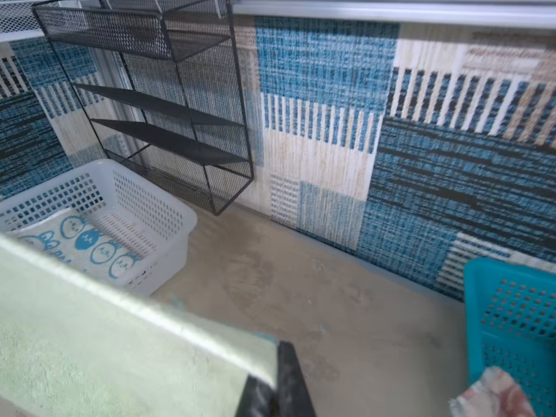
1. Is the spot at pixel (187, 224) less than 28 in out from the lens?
yes
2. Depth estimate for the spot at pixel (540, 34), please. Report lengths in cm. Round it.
It's 28 cm away.
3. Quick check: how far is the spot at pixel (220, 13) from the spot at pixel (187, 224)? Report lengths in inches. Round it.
Close to 12 in.
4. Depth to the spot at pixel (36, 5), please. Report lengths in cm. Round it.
The depth is 45 cm.
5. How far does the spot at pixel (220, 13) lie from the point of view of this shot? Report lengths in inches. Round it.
16 in from the camera.
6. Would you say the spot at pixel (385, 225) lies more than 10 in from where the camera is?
yes
